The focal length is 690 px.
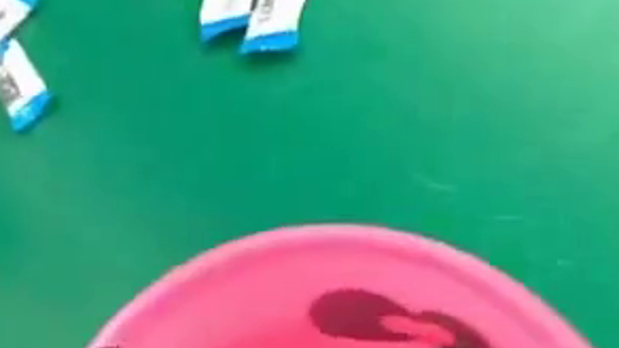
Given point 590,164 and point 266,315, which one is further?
point 590,164

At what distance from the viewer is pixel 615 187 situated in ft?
0.923

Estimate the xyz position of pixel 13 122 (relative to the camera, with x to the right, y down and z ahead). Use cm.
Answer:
(-19.0, -3.4, 42.9)

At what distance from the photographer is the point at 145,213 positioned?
35.6 centimetres

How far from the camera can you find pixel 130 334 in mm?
181

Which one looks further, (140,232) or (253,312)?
(140,232)

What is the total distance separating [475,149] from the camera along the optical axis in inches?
12.27

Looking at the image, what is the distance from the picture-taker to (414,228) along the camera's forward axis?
0.300 meters

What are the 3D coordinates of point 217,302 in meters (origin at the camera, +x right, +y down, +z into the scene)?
(-0.026, 0.036, 0.189)

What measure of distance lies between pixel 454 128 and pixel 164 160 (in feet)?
0.502

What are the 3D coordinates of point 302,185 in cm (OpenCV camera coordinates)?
(-0.5, 0.6, 33.3)

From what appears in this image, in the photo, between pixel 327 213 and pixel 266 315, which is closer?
pixel 266 315

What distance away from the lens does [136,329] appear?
0.597ft

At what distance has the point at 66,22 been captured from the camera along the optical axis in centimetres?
47.9

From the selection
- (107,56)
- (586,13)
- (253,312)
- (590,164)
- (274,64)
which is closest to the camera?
(253,312)

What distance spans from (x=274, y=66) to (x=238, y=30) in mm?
43

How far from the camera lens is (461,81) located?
33.4cm

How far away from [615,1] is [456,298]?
0.217m

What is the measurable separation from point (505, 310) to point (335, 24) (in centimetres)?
25.6

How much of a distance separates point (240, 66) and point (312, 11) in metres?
0.050

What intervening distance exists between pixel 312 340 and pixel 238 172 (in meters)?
0.152

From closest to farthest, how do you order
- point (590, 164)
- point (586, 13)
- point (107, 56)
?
point (590, 164), point (586, 13), point (107, 56)

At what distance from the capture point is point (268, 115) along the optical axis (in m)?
0.365
